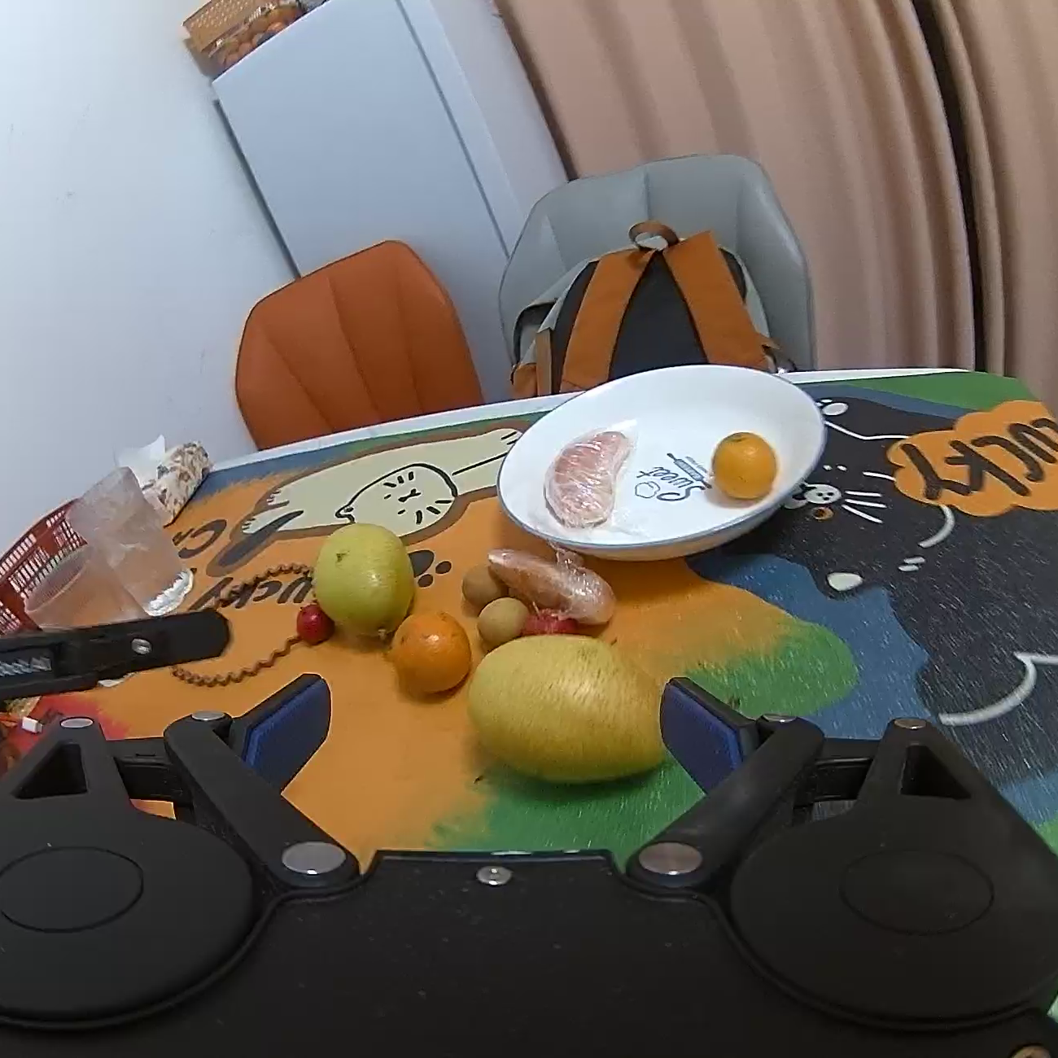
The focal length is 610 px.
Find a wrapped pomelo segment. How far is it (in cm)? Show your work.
Location: (587, 477)
Edges: (551, 465), (616, 486)
Size in the image = sqrt((616 - 551)^2 + (486 - 465)^2) = 68 px
True size: about 4.4 cm
Depth = focal length * true size / size in the image = 610 * 4.4 / 68 = 39.5 cm
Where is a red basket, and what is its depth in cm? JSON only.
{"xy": [25, 562], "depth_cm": 60.0}
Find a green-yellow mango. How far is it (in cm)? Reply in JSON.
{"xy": [363, 580], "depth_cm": 33.5}
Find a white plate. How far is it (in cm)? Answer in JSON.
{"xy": [793, 408], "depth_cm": 33.9}
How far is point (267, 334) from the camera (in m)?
1.115
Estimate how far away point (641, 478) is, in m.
0.386
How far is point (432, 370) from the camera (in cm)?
110.5
